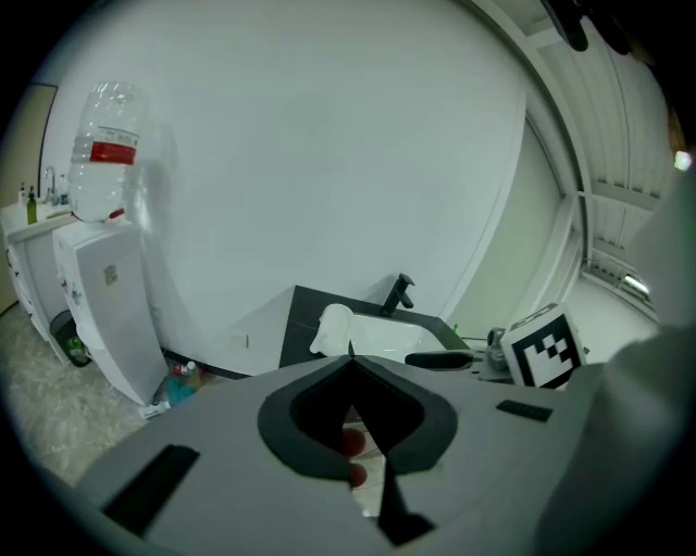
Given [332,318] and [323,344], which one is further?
[332,318]

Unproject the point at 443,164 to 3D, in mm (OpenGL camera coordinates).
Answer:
(361, 432, -511)

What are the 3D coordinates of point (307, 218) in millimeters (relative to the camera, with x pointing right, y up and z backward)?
(-138, 188, -511)

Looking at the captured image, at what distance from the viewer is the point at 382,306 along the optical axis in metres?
0.697

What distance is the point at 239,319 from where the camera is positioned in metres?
0.605

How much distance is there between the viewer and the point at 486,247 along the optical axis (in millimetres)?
716

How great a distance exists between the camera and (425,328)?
2.208 ft

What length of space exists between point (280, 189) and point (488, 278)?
1401 mm

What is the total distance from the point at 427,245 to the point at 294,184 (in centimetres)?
55.6

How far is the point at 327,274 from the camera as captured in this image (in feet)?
1.987

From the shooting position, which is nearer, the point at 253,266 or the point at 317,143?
the point at 317,143

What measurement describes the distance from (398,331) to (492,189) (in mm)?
816

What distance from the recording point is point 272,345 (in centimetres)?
68.8

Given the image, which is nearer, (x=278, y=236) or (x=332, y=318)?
(x=332, y=318)

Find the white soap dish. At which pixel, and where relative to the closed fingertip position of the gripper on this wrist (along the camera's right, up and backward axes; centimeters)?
(332, 329), offset (-4.9, -7.3, -26.3)

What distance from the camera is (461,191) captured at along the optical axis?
0.571 m

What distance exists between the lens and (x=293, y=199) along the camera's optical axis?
0.476 m

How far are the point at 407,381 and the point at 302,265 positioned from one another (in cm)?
54.7
